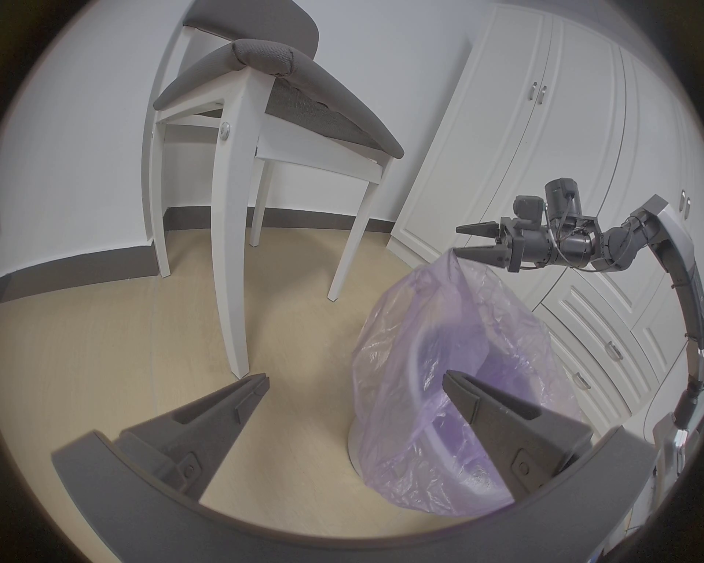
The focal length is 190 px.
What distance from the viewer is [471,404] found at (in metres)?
0.063

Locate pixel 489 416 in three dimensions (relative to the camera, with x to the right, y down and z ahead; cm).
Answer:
(5.2, 5.1, 5.2)

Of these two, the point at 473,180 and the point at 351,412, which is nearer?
the point at 351,412

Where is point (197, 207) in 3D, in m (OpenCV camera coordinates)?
(-0.576, -0.278, 0.564)

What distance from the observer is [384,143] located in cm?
25.5

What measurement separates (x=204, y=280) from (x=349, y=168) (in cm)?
47.4

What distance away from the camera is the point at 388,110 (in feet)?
2.462

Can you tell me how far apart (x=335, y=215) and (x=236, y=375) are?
2.984 ft

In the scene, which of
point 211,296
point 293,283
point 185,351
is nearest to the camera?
point 185,351

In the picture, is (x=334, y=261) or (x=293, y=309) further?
(x=334, y=261)

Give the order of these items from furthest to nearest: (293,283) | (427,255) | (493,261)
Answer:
(427,255)
(293,283)
(493,261)

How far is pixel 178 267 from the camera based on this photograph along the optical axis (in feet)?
1.423

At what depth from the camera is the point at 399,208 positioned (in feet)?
4.276

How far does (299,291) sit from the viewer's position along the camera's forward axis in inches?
21.99

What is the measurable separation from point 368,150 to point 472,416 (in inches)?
18.28

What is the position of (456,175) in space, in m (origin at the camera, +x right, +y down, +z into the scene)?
(0.479, -0.490, 0.735)

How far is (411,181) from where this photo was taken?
119.6 centimetres

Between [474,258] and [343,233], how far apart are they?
902 mm

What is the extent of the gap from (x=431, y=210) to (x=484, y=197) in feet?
0.850

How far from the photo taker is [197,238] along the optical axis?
56.4 centimetres

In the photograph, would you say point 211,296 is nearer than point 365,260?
Yes

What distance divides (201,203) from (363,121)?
27.64 inches

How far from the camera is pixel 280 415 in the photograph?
0.913 ft
